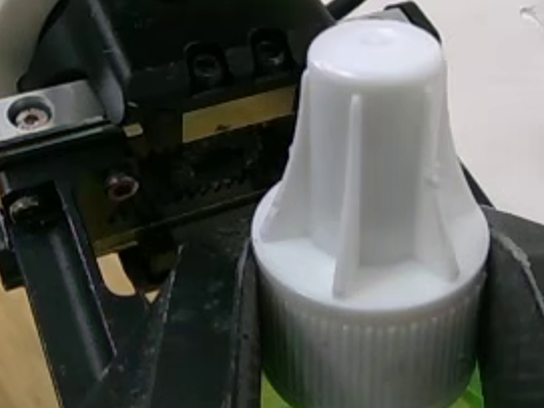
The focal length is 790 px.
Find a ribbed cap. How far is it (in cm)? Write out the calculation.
Location: (370, 201)
Edges: (251, 235), (481, 213)
Size in pixels = sqrt((481 - 251)**2 + (235 - 213)**2) = 231 px
Real size ~ 2.4 cm
Distance = focal length * real size / size in pixels = 790 * 2.4 / 231 = 8.2 cm
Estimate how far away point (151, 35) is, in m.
0.118
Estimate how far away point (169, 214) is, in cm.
13.3
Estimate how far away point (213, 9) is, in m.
0.123
